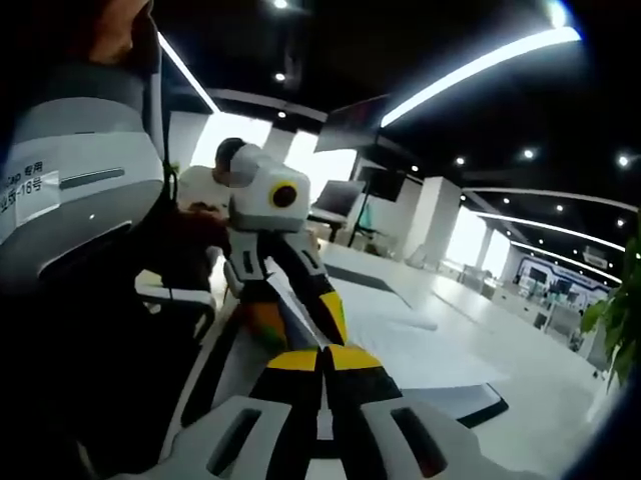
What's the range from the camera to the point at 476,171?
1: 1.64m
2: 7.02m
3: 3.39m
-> 3
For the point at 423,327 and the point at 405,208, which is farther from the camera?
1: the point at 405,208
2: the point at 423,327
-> 1
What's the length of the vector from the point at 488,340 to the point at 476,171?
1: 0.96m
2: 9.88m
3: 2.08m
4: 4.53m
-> 4
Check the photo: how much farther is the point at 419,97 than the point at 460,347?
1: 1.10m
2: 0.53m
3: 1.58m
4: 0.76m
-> 3
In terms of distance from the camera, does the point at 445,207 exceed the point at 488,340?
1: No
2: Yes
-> 2
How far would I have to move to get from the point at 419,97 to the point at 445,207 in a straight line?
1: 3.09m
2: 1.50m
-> 1
